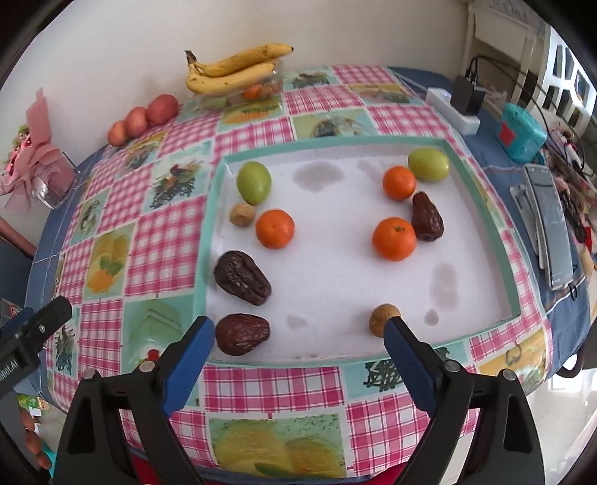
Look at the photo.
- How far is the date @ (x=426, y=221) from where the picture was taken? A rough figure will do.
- 18 cm
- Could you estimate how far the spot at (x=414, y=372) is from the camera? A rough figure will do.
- 7 cm
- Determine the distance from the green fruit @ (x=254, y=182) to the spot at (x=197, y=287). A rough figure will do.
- 12 cm
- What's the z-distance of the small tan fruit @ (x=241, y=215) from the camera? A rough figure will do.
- 22 cm
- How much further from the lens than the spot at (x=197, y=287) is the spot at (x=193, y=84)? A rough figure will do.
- 12 cm
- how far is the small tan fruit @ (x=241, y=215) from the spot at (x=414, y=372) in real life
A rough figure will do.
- 20 cm
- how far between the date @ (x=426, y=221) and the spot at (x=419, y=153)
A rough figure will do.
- 9 cm
